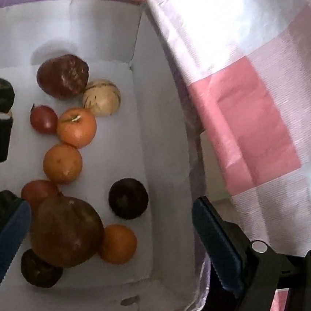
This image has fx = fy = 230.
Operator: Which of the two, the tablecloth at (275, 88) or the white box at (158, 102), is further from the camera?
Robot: white box
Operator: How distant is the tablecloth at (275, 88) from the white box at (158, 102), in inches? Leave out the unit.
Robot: 5.8
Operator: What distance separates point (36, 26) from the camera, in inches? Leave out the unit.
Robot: 8.7
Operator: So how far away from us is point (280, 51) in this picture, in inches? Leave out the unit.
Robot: 3.3
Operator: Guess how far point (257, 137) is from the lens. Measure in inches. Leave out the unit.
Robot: 3.8
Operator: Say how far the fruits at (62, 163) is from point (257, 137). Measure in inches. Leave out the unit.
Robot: 7.2
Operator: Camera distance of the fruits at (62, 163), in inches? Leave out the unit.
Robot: 8.3
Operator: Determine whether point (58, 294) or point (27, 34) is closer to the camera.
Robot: point (58, 294)
